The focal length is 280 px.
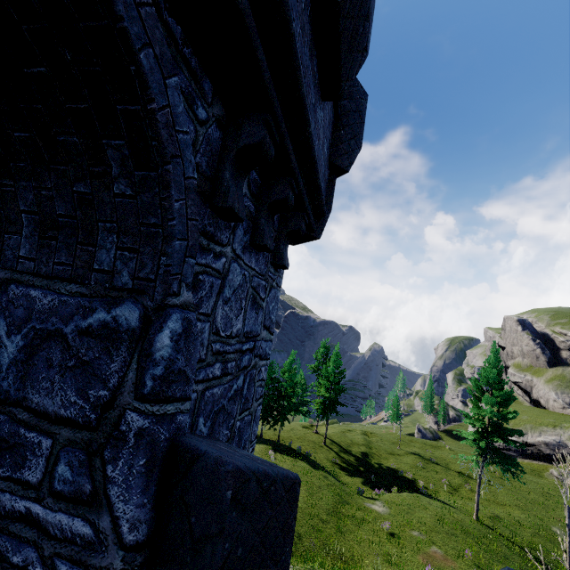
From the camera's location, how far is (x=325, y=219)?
534cm

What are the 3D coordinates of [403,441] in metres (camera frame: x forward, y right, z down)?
(44.88, 18.58, 24.61)

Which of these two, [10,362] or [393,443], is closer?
[10,362]

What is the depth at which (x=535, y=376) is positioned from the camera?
2442 inches

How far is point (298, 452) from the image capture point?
96.4 ft

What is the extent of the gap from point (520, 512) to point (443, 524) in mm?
13975

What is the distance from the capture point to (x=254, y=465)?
1920 mm

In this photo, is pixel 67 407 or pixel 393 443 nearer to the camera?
pixel 67 407

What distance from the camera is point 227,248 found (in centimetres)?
274

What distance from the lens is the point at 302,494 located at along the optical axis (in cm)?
2189

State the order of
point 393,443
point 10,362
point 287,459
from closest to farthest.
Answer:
point 10,362 → point 287,459 → point 393,443

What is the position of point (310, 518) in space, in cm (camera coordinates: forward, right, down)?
(1947, 173, 1597)

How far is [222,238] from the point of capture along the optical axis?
2605 mm

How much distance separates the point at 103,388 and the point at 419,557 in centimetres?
2482

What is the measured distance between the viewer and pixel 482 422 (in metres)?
25.9

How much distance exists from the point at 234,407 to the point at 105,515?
189 cm

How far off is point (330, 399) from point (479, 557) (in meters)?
20.1

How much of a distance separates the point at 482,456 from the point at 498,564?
7.47m

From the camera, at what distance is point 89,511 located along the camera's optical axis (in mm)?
1678

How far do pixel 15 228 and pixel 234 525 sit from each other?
100 inches

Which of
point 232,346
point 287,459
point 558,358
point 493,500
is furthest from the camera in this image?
point 558,358

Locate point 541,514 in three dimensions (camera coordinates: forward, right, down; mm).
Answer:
(29188, 26223, 23487)
